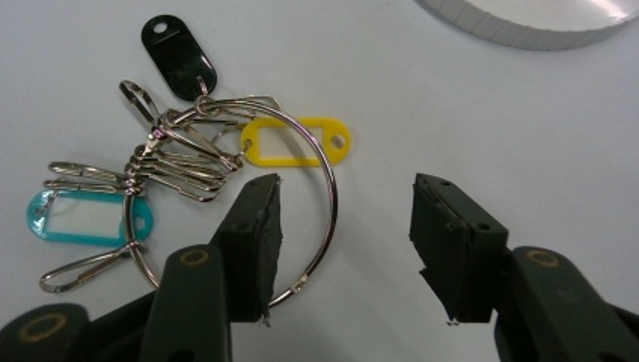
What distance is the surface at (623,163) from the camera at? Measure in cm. 16.2 cm
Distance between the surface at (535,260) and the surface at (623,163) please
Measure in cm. 14.8 cm
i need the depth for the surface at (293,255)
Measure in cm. 14.3 cm
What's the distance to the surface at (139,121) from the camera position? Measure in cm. 14.9 cm
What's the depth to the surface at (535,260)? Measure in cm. 6.5 cm
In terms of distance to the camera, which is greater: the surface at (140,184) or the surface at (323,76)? The surface at (323,76)
